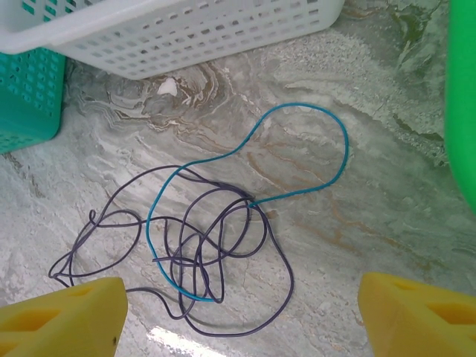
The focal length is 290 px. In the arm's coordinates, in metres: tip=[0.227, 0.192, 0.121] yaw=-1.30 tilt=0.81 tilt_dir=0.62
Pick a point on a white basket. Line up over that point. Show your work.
White basket: pixel (131, 39)
Going straight down, the gripper lands at: (297, 279)
Error right in the image ≈ -0.087 m
Error up in the image ≈ 0.157 m
Image right, in the arm's axes = (cos(yaw), sin(yaw)) = (cos(-1.30), sin(-1.30)) = (0.267, -0.964)
Image up, in the arm's axes = (-sin(yaw), cos(yaw)) = (0.964, 0.267)
Move = error right · image right + error up · image up = -0.087 · (0.267, -0.964) + 0.157 · (0.964, 0.267) = (0.128, 0.126) m
Goal = tip + move = (0.227, 0.192) + (0.128, 0.126) = (0.355, 0.318) m
Distance to move = √(0.128² + 0.126²) = 0.180 m
Already lined up (within 0.02 m)? 0.180 ≥ 0.02, so no
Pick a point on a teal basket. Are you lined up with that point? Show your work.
Teal basket: pixel (32, 74)
Going straight down, the gripper lands at: (297, 279)
Error right in the image ≈ -0.216 m
Error up in the image ≈ 0.179 m
Image right, in the arm's axes = (cos(yaw), sin(yaw)) = (cos(-1.30), sin(-1.30)) = (0.267, -0.964)
Image up, in the arm's axes = (-sin(yaw), cos(yaw)) = (0.964, 0.267)
Move = error right · image right + error up · image up = -0.216 · (0.267, -0.964) + 0.179 · (0.964, 0.267) = (0.115, 0.256) m
Goal = tip + move = (0.227, 0.192) + (0.115, 0.256) = (0.342, 0.448) m
Distance to move = √(0.115² + 0.256²) = 0.281 m
Lined up (within 0.02 m)? 0.281 ≥ 0.02, so no
